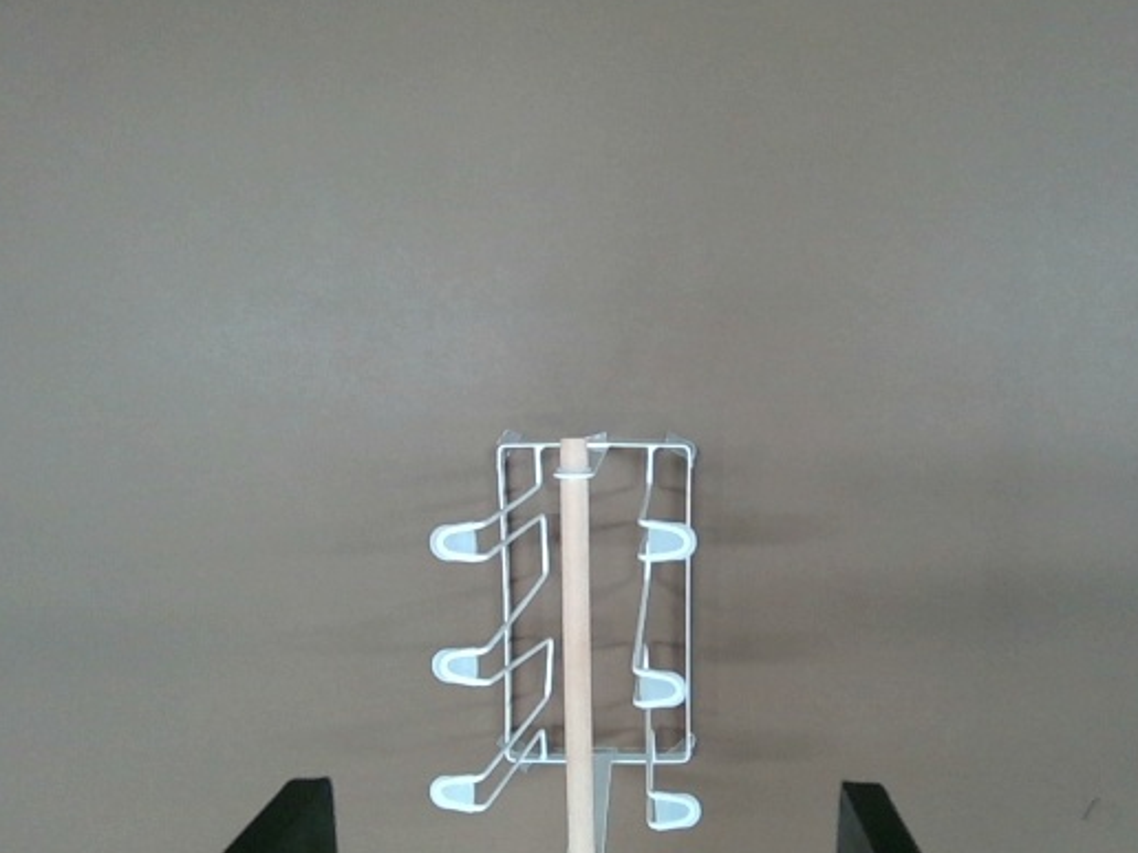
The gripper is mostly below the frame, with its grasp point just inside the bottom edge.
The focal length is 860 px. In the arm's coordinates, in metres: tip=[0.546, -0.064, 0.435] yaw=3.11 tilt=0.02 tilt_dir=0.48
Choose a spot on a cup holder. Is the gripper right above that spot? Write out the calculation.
Cup holder: at (658, 688)
Spot straight below the gripper: (637, 538)
Gap right in the image ≈ 0.013 m
Gap up in the image ≈ -0.059 m
Image right, in the arm's axes = (cos(yaw), sin(yaw)) = (cos(3.11), sin(3.11)) = (-1.000, 0.032)
Image up, in the arm's axes = (-sin(yaw), cos(yaw)) = (-0.032, -1.000)
Move = gap right × image right + gap up × image up = 0.013 × (-1.000, 0.032) + (-0.059) × (-0.032, -1.000) = (-0.011, 0.059) m
New position = tip + move = (0.546, -0.064) + (-0.011, 0.059) = (0.535, -0.005) m
Length of the move = √((-0.011)² + 0.059²) = 0.060 m
Lined up (within 0.02 m)? 0.060 ≥ 0.02, so no
